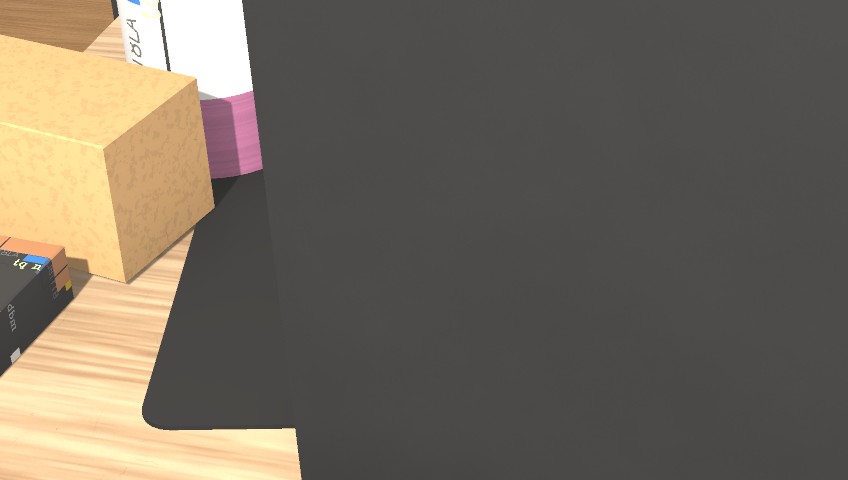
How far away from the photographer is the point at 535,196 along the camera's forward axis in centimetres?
64.5

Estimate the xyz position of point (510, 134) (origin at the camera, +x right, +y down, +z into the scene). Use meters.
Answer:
(0.026, -0.032, 0.637)

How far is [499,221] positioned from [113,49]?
1.511 feet

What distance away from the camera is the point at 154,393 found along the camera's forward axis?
81.1 centimetres

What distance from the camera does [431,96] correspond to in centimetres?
64.1

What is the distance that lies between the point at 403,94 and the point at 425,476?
149 mm

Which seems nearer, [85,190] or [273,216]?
[273,216]

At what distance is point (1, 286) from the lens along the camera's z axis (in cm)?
83.6

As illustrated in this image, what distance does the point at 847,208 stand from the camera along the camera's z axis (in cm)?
60.6

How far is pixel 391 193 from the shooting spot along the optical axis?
66.6 centimetres

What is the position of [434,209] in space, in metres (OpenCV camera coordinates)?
(0.003, -0.010, 0.663)

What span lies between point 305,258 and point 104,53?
0.405m

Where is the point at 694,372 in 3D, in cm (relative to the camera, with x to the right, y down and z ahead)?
(8.4, 4.1, 65.7)

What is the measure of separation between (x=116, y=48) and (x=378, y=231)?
16.90 inches

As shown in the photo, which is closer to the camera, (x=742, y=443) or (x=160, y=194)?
(x=742, y=443)

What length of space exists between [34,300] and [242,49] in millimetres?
151

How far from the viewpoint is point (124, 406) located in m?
0.808

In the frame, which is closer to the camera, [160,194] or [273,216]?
[273,216]

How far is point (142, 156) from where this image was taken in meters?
0.869

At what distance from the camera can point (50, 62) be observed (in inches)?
35.84

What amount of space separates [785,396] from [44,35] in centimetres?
198.7
